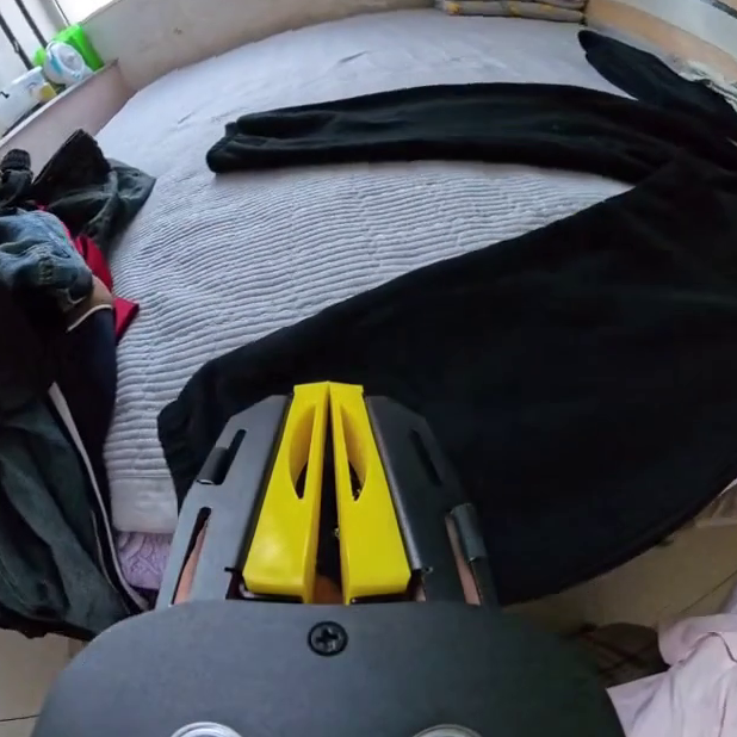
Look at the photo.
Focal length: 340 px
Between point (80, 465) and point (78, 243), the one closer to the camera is point (80, 465).
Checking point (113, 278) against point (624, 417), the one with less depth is point (624, 417).
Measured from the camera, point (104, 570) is 17.7 centimetres away.
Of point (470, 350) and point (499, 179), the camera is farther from point (499, 179).
